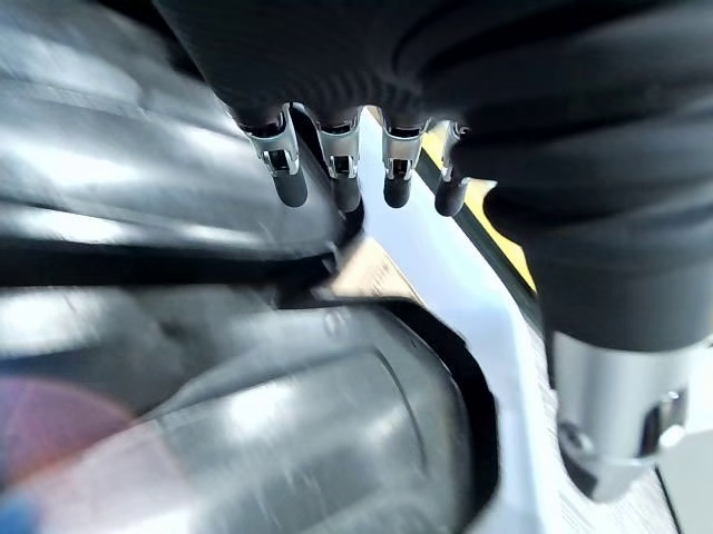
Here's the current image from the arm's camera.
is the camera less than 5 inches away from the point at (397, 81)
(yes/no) yes
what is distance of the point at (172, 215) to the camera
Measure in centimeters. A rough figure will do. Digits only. 19
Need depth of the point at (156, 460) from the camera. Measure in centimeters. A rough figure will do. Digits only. 14
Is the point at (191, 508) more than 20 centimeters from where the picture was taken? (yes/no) no
